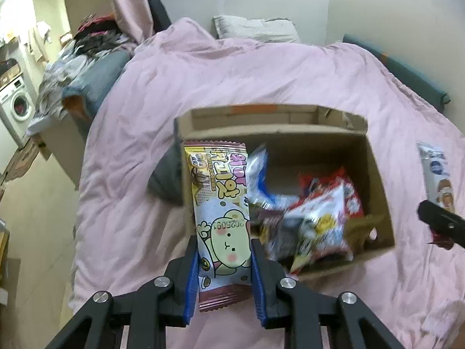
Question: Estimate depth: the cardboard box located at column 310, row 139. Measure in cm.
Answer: 27.2

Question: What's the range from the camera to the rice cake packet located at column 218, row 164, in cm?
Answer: 11.2

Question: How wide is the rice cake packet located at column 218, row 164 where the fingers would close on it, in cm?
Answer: 2.8

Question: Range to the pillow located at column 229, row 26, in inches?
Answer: 43.1

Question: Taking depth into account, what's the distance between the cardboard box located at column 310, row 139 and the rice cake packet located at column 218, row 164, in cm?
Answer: 21.4

